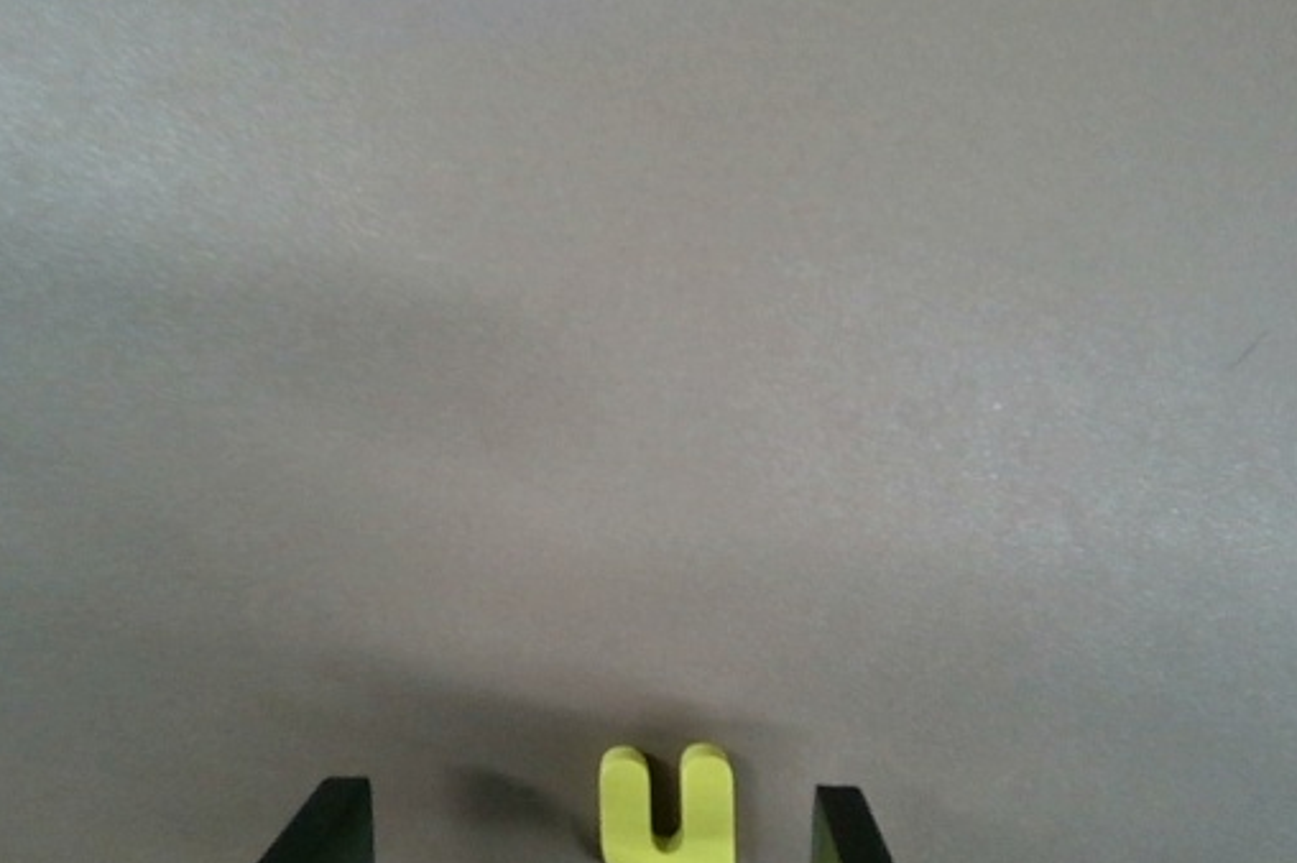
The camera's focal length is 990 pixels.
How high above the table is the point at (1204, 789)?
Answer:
0.0 centimeters.
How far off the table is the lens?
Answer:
17.2 centimeters.
